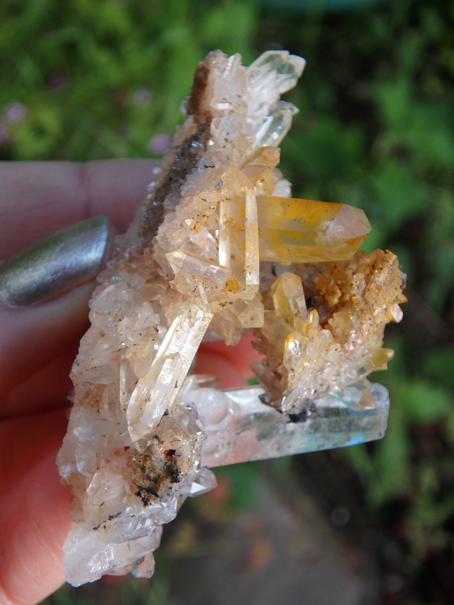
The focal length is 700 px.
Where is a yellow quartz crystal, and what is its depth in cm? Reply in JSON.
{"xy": [309, 230], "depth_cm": 12.1}
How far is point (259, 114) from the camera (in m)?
0.142
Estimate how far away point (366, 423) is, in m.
0.145
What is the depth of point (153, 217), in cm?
13.4
